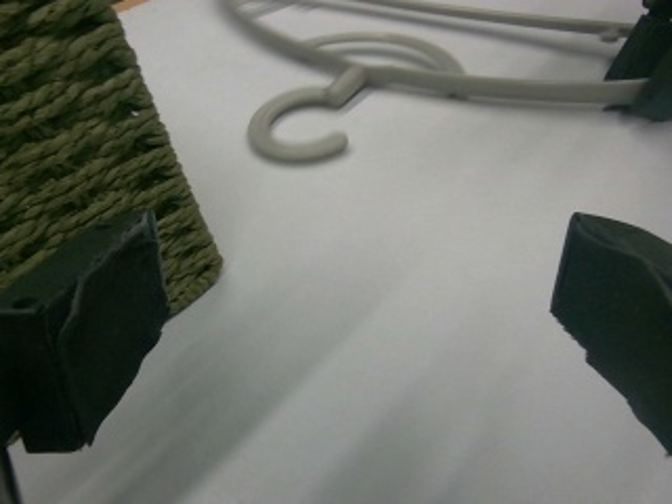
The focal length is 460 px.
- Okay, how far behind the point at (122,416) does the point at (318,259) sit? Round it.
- 0.04 m
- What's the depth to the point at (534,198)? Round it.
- 0.20 m
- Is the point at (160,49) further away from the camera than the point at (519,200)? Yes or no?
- yes
